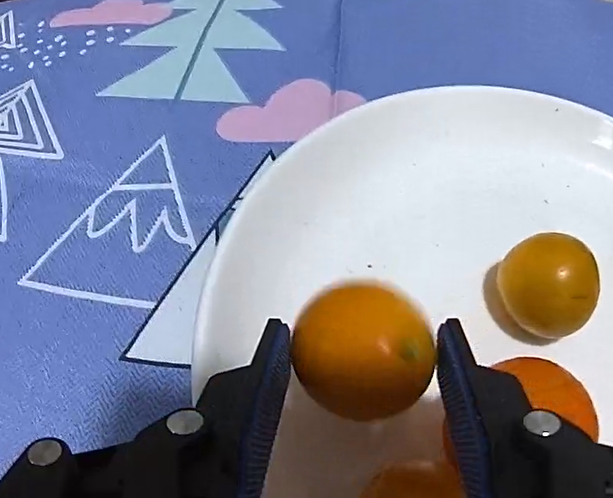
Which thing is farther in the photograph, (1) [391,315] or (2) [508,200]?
(2) [508,200]

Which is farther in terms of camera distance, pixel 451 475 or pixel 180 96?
pixel 180 96

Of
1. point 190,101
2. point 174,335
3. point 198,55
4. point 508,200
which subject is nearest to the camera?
point 174,335

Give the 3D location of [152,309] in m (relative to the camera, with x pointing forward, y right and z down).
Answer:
(0.172, -0.058, 0.023)

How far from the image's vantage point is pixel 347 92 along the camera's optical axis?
0.244 metres

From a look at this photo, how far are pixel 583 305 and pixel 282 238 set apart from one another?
0.351ft

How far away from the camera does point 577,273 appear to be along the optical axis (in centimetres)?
14.1

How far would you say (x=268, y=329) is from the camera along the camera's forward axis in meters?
0.117

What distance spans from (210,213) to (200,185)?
17 millimetres

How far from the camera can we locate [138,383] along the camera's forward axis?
6.14 inches

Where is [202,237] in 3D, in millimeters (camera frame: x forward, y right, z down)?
(191, -43, -4)

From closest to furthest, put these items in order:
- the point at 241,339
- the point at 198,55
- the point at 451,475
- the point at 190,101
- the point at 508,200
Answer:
the point at 451,475 → the point at 241,339 → the point at 508,200 → the point at 190,101 → the point at 198,55

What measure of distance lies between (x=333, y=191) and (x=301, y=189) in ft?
0.049

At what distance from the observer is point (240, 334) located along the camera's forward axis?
13.8cm

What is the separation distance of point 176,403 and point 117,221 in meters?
0.085

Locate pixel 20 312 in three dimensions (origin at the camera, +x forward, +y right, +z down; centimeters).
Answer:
(16.9, -11.8, 2.8)

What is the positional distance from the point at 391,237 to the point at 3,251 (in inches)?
6.77

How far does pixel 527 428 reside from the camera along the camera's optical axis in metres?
0.073

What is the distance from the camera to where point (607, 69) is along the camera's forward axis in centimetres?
28.7

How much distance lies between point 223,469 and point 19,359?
0.129m

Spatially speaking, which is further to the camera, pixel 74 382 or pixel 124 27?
pixel 124 27

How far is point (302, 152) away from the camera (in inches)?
6.90

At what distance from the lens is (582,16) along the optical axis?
13.14 inches
